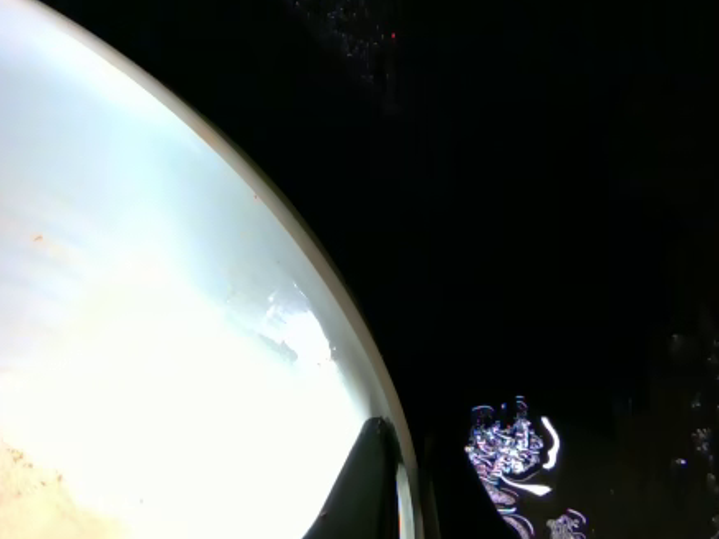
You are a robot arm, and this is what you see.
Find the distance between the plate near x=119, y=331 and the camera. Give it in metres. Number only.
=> 0.103
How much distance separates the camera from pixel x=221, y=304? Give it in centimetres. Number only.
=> 9.6
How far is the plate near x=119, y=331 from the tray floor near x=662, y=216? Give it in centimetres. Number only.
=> 9.6
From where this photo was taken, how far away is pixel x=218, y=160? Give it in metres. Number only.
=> 0.088
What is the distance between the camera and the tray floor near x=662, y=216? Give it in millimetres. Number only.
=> 77
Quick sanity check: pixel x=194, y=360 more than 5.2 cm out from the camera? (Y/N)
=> Y
